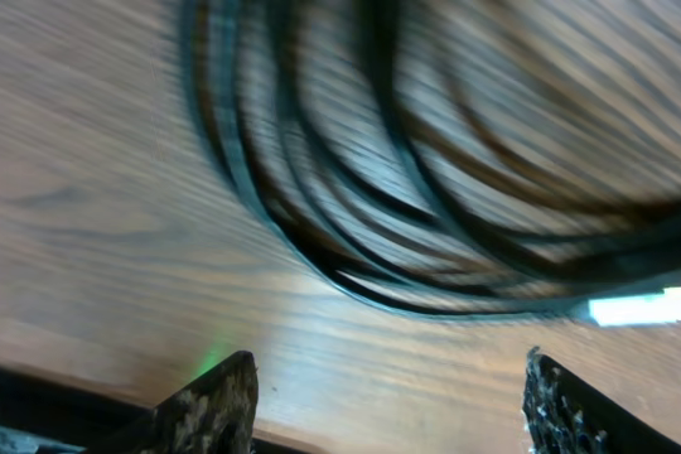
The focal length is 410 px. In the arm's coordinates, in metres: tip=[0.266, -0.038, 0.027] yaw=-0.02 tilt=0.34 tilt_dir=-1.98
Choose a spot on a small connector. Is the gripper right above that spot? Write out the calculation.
Small connector: at (671, 307)
Going straight down, the gripper lands at: (408, 252)
Error right in the picture ≈ 0.081 m
Error up in the picture ≈ -0.012 m
Picture right, in the arm's axes = (cos(yaw), sin(yaw)) = (cos(-0.02), sin(-0.02)) = (1.000, -0.020)
Picture up, in the arm's axes = (-sin(yaw), cos(yaw)) = (0.020, 1.000)
Move = error right · picture right + error up · picture up = 0.081 · (1.000, -0.020) + (-0.012) · (0.020, 1.000) = (0.081, -0.014) m
Target = tip + move = (0.266, -0.038) + (0.081, -0.014) = (0.347, -0.052) m
Length of the move = √(0.081² + (-0.014)²) = 0.082 m
Lined up (within 0.02 m)? 0.082 ≥ 0.02, so no
